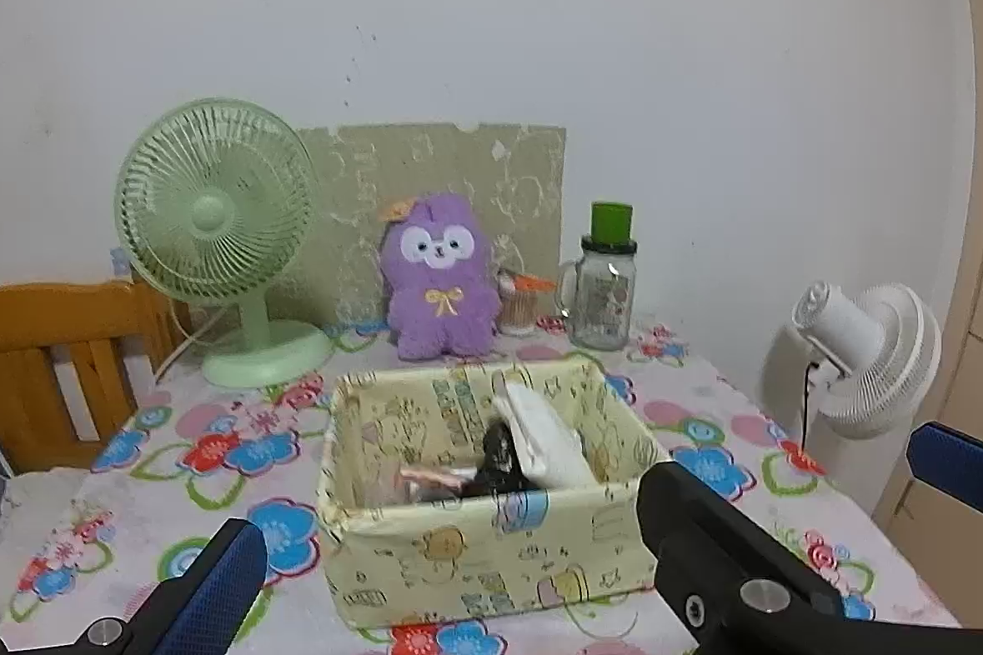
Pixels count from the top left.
For someone looking through this camera's viewfinder, is the green desk fan at x=218, y=187 on their left or right? Answer in JSON. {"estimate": "left"}
If someone meant to list the green desk fan at x=218, y=187 and the white floor fan at x=880, y=342 from left to right but mistakenly went right to left, which would they name first, the green desk fan at x=218, y=187 or the white floor fan at x=880, y=342? Answer in JSON. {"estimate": "the white floor fan"}
If the two vertical halves of the frame changed places, would the white floor fan at x=880, y=342 be found to the right of the centre line? Answer in JSON. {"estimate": "no"}
Suppose the white floor fan at x=880, y=342 and the green desk fan at x=218, y=187 were aligned directly in front of the lens, one behind the other. Which would hide the other, the white floor fan at x=880, y=342 or the green desk fan at x=218, y=187? Answer in JSON. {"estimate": "the green desk fan"}
